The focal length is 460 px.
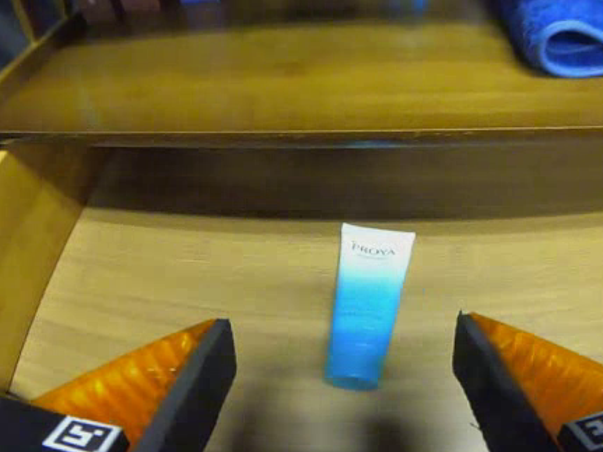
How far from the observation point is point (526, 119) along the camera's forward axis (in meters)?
0.191

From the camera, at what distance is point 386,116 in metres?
0.206

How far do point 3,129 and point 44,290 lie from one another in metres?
0.140

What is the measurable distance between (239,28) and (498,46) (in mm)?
174

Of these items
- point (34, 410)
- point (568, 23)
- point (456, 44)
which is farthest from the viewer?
point (456, 44)

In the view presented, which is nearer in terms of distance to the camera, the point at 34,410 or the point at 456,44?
the point at 34,410

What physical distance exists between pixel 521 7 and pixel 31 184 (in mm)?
342

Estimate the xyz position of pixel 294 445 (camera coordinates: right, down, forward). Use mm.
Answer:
(-7, 146, 235)

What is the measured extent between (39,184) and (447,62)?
291 mm

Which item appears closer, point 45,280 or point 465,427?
point 465,427

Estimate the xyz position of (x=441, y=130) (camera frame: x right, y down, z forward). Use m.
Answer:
(0.063, -0.048, 0.197)

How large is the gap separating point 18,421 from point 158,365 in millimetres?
51

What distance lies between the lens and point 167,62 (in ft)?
0.881

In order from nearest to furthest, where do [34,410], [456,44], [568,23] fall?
[34,410]
[568,23]
[456,44]

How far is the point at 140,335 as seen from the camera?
285 mm

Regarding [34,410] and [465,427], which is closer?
[34,410]

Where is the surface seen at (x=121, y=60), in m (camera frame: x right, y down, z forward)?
(-0.127, -0.123, 0.278)

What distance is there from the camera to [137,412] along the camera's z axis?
102 millimetres

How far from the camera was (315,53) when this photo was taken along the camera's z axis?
0.251 metres

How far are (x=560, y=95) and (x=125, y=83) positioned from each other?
0.827 ft

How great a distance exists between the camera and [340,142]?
20.8 cm

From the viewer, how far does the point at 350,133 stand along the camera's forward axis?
204 millimetres

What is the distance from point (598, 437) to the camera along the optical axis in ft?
0.223
